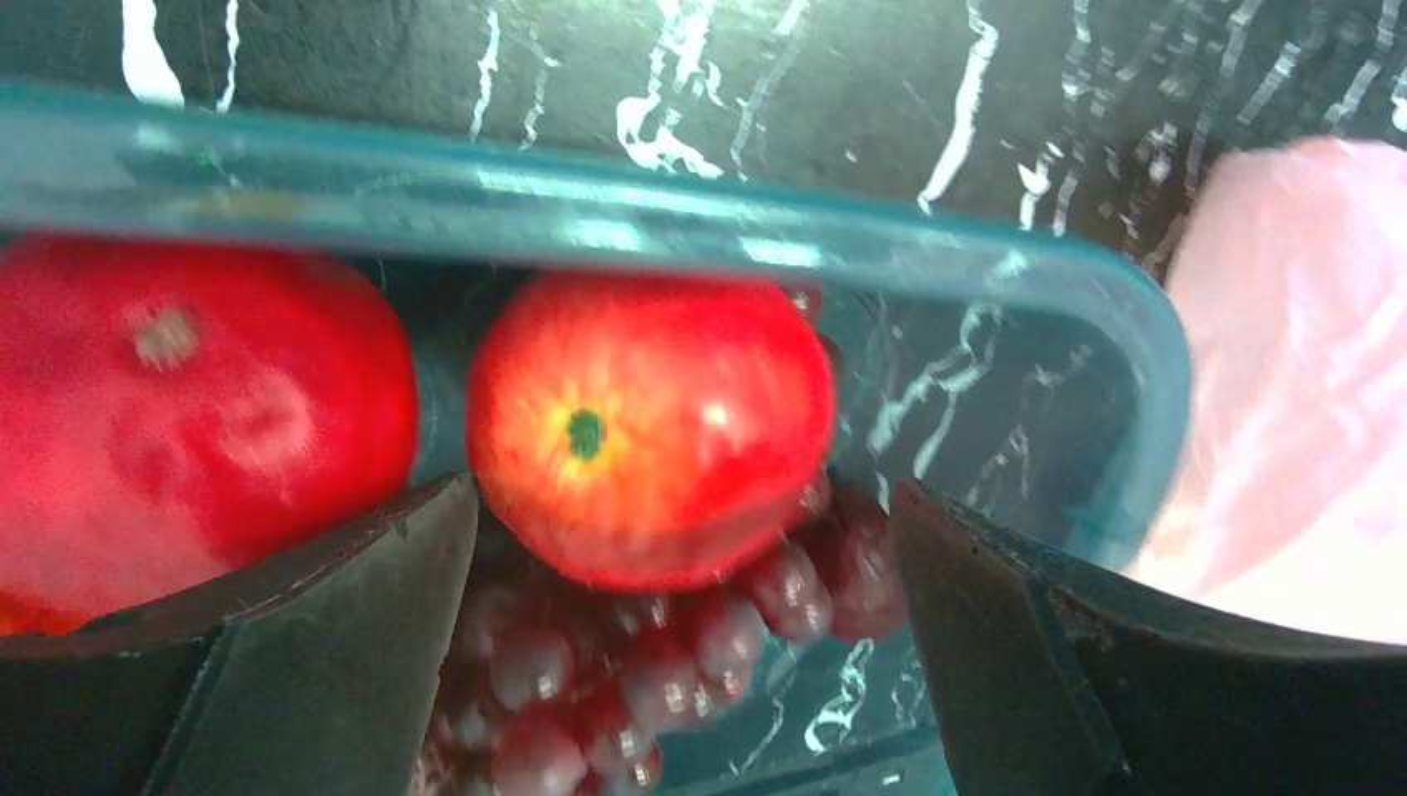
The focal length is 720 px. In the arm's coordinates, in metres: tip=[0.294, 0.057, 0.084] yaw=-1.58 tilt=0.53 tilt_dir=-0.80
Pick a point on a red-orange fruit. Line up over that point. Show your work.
Red-orange fruit: pixel (652, 423)
Where the gripper would land: (679, 489)
Gap right in the image ≈ -0.010 m
Gap up in the image ≈ 0.025 m
Image right, in the arm's axes = (cos(yaw), sin(yaw)) = (cos(-1.58), sin(-1.58)) = (-0.009, -1.000)
Image up, in the arm's axes = (-sin(yaw), cos(yaw)) = (1.000, -0.009)
Move = gap right × image right + gap up × image up = -0.010 × (-0.009, -1.000) + 0.025 × (1.000, -0.009) = (0.025, 0.010) m
Goal = tip + move = (0.294, 0.057) + (0.025, 0.010) = (0.319, 0.067) m
Length of the move = √(0.025² + 0.010²) = 0.027 m
Lined up before the move (within 0.02 m)? 0.027 ≥ 0.02, so no
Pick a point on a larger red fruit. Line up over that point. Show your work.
Larger red fruit: pixel (183, 400)
Where the gripper would land: (679, 489)
Gap right in the image ≈ -0.078 m
Gap up in the image ≈ 0.038 m
Image right, in the arm's axes = (cos(yaw), sin(yaw)) = (cos(-1.58), sin(-1.58)) = (-0.009, -1.000)
Image up, in the arm's axes = (-sin(yaw), cos(yaw)) = (1.000, -0.009)
Move = gap right × image right + gap up × image up = -0.078 × (-0.009, -1.000) + 0.038 × (1.000, -0.009) = (0.039, 0.078) m
Goal = tip + move = (0.294, 0.057) + (0.039, 0.078) = (0.333, 0.135) m
Length of the move = √(0.039² + 0.078²) = 0.087 m
Lined up before the move (within 0.02 m)? 0.087 ≥ 0.02, so no
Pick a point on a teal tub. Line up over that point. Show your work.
Teal tub: pixel (1062, 282)
Where the gripper would land: (679, 489)
Gap right in the image ≈ 0.071 m
Gap up in the image ≈ 0.043 m
Image right, in the arm's axes = (cos(yaw), sin(yaw)) = (cos(-1.58), sin(-1.58)) = (-0.009, -1.000)
Image up, in the arm's axes = (-sin(yaw), cos(yaw)) = (1.000, -0.009)
Move = gap right × image right + gap up × image up = 0.071 × (-0.009, -1.000) + 0.043 × (1.000, -0.009) = (0.042, -0.071) m
Goal = tip + move = (0.294, 0.057) + (0.042, -0.071) = (0.336, -0.014) m
Length of the move = √(0.042² + (-0.071)²) = 0.082 m
Lined up before the move (within 0.02 m)? 0.082 ≥ 0.02, so no
